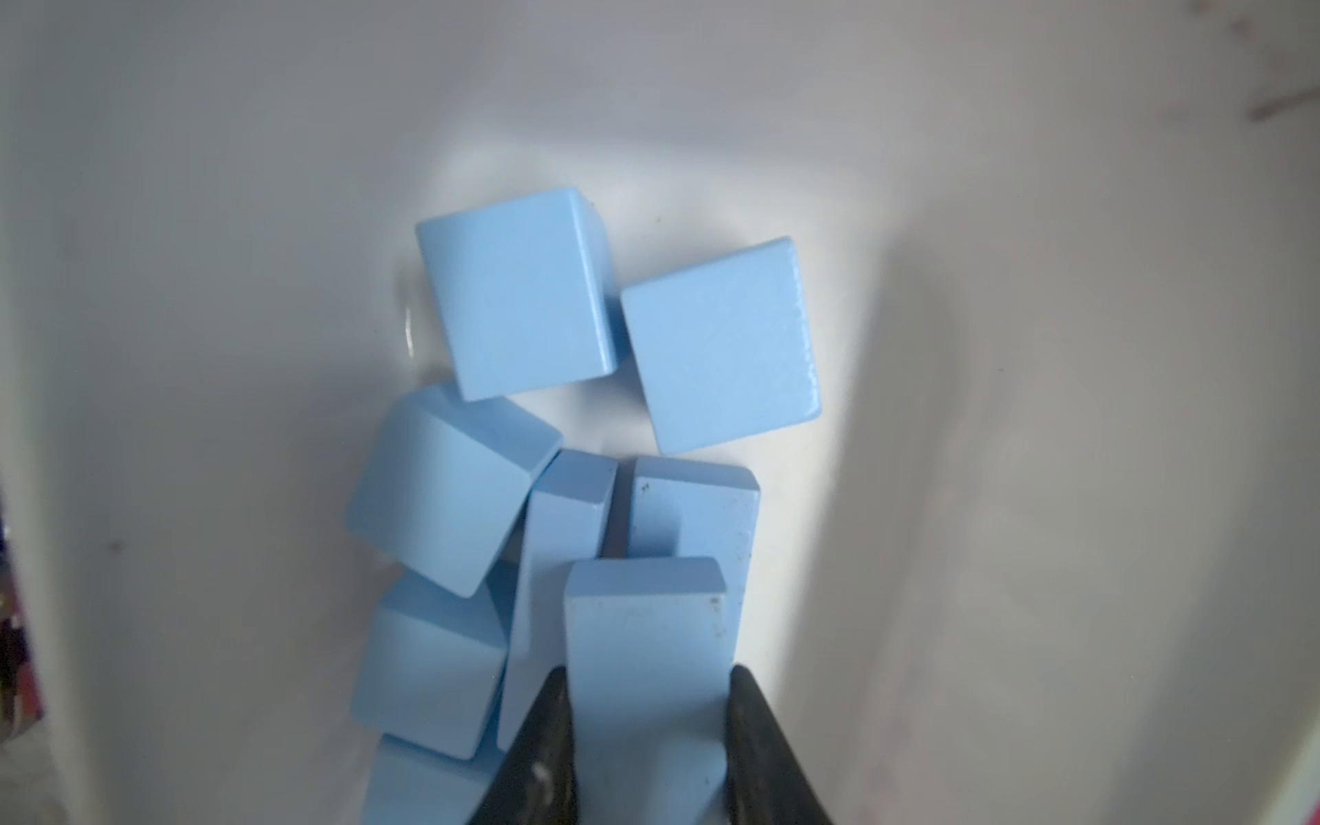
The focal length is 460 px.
What's the minimum gripper opening that fits around the light-blue block at [717, 319]? Answer in inches.
1.2 inches
How far is the matte blue cube at [520, 267] from me, looking through this camera? Answer in inches.
3.1 inches
Give an estimate of the distance between the light-blue block at [717, 319] and the matte blue cube at [520, 267]. Answer in inches.
1.4 inches
